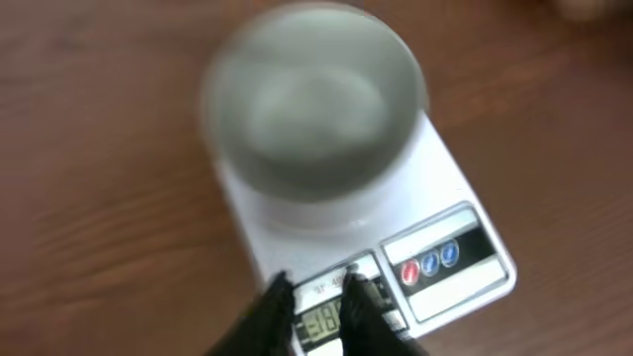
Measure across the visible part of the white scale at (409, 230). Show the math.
Physical span: about 15.4 cm
Edges: (257, 273), (471, 189)
Apparent span = sqrt((471 - 257)^2 + (273 - 189)^2) = 230 px
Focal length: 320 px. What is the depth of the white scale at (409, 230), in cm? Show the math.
Depth = focal length * physical span / apparent span = 320 * 15.4 / 230 = 21.4 cm
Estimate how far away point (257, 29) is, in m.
0.191
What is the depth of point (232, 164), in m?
0.167
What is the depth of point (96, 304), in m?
0.240
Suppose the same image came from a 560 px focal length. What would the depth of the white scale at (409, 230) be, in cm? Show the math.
Depth = focal length * physical span / apparent span = 560 * 15.4 / 230 = 37.5 cm
